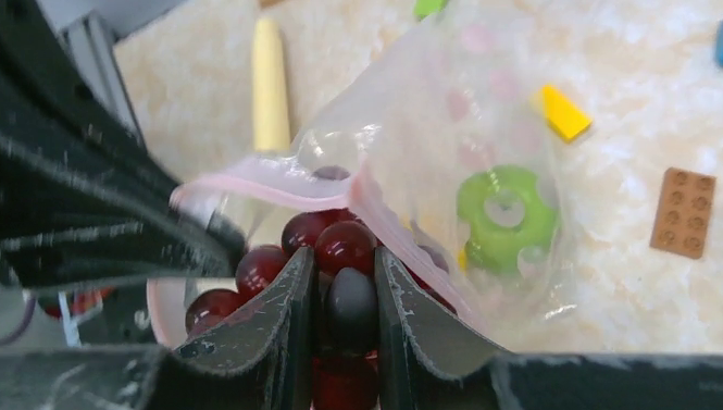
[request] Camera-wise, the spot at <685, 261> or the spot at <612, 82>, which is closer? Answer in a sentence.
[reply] Comparing the spot at <685, 261> with the spot at <612, 82>, the nearer to the camera is the spot at <685, 261>.
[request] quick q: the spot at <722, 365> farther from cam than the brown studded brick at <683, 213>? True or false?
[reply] False.
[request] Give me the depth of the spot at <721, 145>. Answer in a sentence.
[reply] The spot at <721, 145> lies at roughly 14.3 inches from the camera.
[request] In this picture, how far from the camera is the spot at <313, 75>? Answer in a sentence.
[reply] The range from the camera to the spot at <313, 75> is 18.5 inches.
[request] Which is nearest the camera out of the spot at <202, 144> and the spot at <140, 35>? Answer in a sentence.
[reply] Comparing the spot at <202, 144> with the spot at <140, 35>, the nearer to the camera is the spot at <202, 144>.
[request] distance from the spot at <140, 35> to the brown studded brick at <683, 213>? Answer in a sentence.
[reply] The distance from the spot at <140, 35> to the brown studded brick at <683, 213> is 22.6 inches.
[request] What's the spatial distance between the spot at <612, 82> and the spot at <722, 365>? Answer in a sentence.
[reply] Measured in 3D, the distance from the spot at <612, 82> to the spot at <722, 365> is 16.8 inches.
